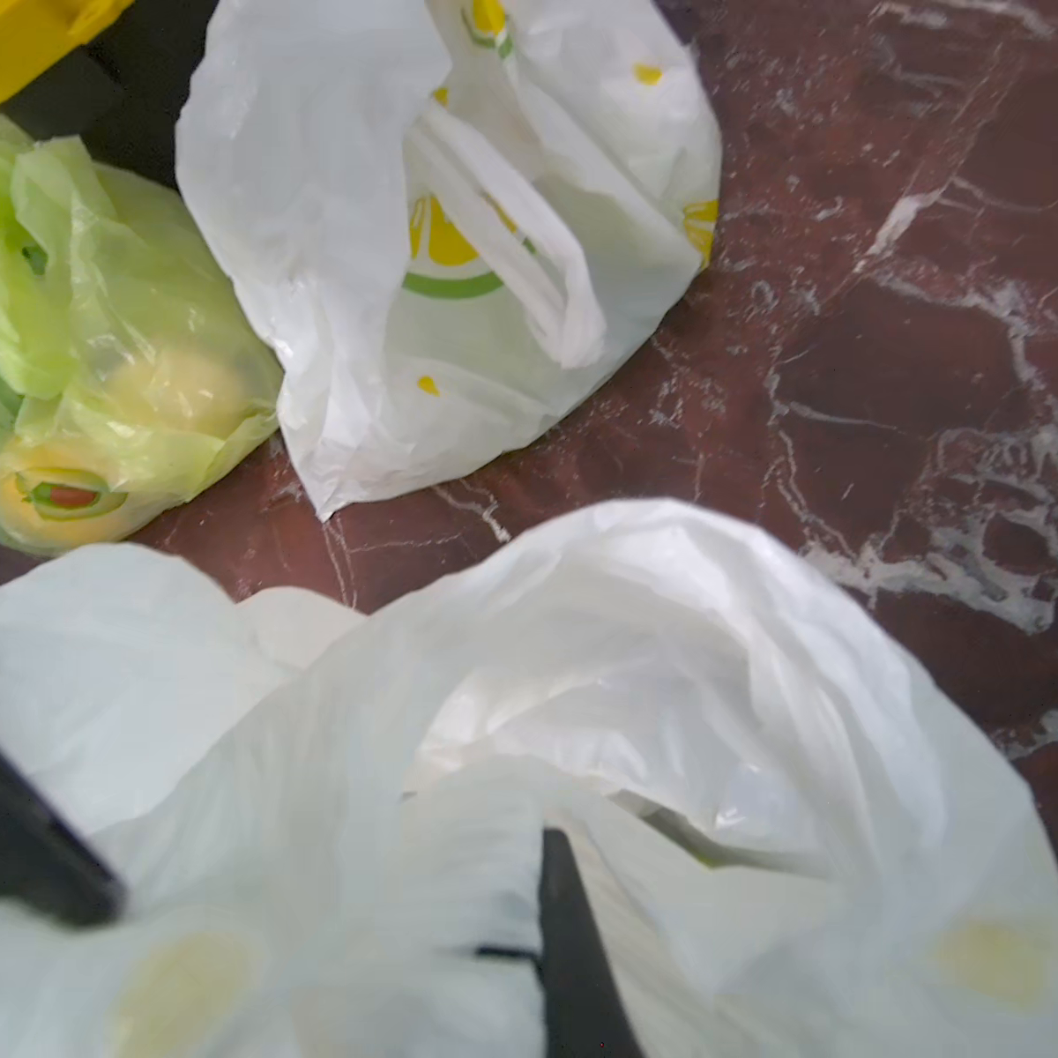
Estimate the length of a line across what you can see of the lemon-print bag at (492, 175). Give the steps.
True size ≈ 19.8 cm
Endpoints: (233, 282), (703, 89)
Size in the image = √((703 - 233)² + (282 - 89)²) = 508 px
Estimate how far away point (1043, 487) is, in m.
0.25
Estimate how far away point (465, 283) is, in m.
0.26
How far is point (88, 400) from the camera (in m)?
0.29
